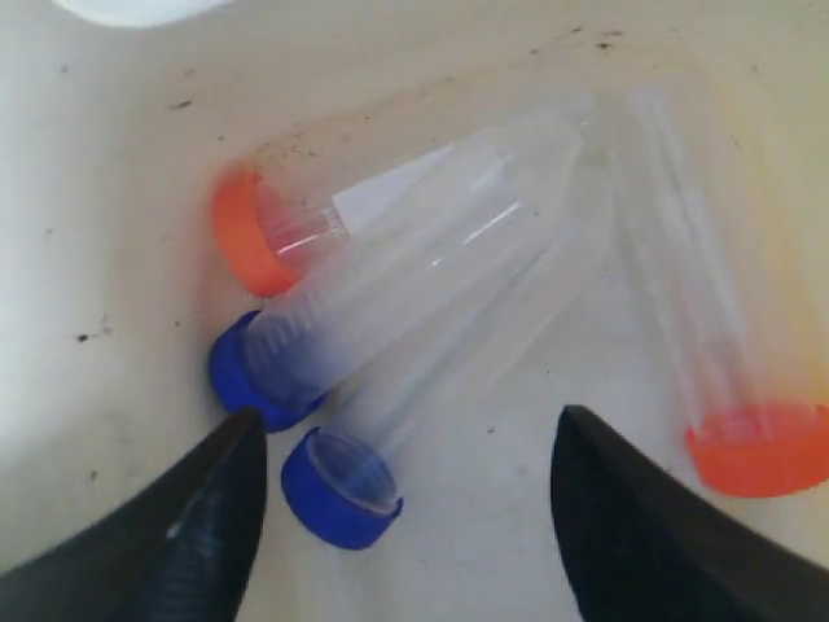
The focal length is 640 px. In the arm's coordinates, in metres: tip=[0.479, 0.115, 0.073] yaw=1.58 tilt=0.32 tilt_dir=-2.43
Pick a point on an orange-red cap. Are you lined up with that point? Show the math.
Orange-red cap: at (251, 259)
Spot straight below the gripper: (452, 372)
Gap right in the picture ≈ -0.054 m
Gap up in the picture ≈ 0.032 m
Picture right, in the arm's axes = (cos(yaw), sin(yaw)) = (cos(1.58), sin(1.58)) = (-0.009, 1.000)
Picture up, in the arm's axes = (-sin(yaw), cos(yaw)) = (-1.000, -0.009)
Move = gap right × picture right + gap up × picture up = -0.054 × (-0.009, 1.000) + 0.032 × (-1.000, -0.009) = (-0.032, -0.054) m
Goal = tip + move = (0.479, 0.115) + (-0.032, -0.054) = (0.447, 0.061) m
Distance to move = √((-0.032)² + (-0.054)²) = 0.063 m
Lined up (within 0.02 m)? 0.063 ≥ 0.02, so no
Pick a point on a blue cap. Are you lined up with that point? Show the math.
Blue cap: at (334, 518)
Spot straight below the gripper: (452, 372)
Gap right in the picture ≈ -0.027 m
Gap up in the picture ≈ -0.035 m
Picture right, in the arm's axes = (cos(yaw), sin(yaw)) = (cos(1.58), sin(1.58)) = (-0.009, 1.000)
Picture up, in the arm's axes = (-sin(yaw), cos(yaw)) = (-1.000, -0.009)
Move = gap right × picture right + gap up × picture up = -0.027 × (-0.009, 1.000) + (-0.035) × (-1.000, -0.009) = (0.035, -0.027) m
Goal = tip + move = (0.479, 0.115) + (0.035, -0.027) = (0.514, 0.088) m
Distance to move = √(0.035² + (-0.027)²) = 0.044 m
Lined up (within 0.02 m)? 0.044 ≥ 0.02, so no
